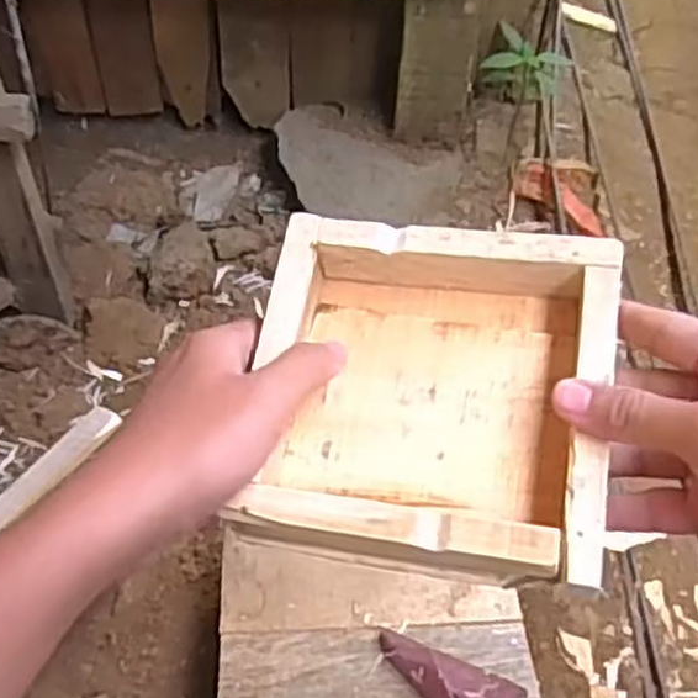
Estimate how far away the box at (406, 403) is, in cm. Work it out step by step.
Endpoints: (221, 511), (606, 544)
True size ≈ 17.3 cm
Apparent size = √((606 − 221)² + (544 − 511)²) = 386 px
Focal length ≈ 900 px
Depth = focal length × true size ÷ apparent size = 900 × 17.3 ÷ 386 = 40.3 cm
